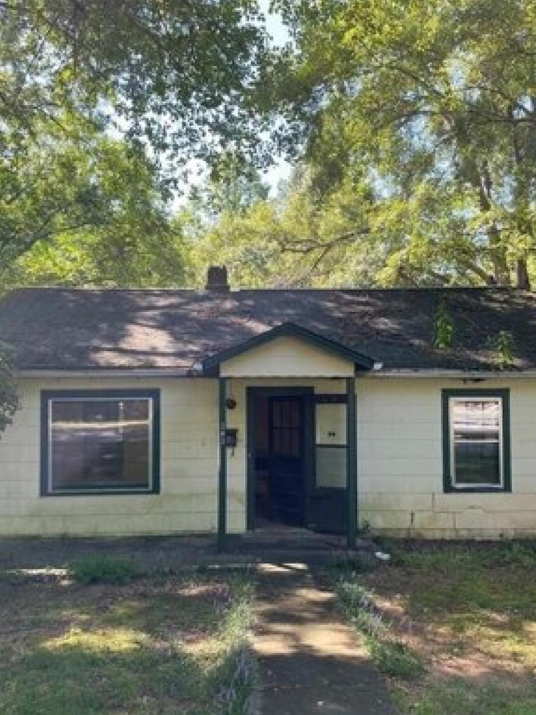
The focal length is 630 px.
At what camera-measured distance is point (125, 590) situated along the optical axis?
6868mm

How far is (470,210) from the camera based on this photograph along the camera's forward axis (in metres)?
17.8

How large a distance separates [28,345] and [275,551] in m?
4.74

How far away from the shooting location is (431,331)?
1058cm

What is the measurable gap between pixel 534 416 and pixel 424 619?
4591 millimetres

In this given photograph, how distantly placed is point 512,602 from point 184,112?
29.1ft

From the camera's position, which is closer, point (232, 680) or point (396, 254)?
point (232, 680)

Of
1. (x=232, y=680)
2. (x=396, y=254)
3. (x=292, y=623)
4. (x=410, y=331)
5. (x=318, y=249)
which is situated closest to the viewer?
(x=232, y=680)

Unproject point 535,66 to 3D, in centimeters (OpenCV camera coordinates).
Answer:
(531, -576, 1268)

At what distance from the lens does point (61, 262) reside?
67.6ft

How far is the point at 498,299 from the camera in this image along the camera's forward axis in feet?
40.3

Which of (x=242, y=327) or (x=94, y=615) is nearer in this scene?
(x=94, y=615)

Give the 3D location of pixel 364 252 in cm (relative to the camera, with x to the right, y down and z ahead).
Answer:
(284, -309, 1866)

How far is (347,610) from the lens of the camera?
609 centimetres

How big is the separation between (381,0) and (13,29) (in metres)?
6.36

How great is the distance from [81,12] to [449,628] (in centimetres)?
931

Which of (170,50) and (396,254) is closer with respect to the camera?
(170,50)

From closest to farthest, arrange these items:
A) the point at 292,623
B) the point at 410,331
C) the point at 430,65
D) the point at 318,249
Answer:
the point at 292,623
the point at 410,331
the point at 430,65
the point at 318,249

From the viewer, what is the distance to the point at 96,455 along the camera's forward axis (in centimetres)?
915

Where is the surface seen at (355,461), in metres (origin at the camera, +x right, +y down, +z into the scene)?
(1.16, 1.39, 8.30)

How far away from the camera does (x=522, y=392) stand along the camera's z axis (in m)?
9.46

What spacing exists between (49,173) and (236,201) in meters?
5.30

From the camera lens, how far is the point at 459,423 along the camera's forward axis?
31.0 feet
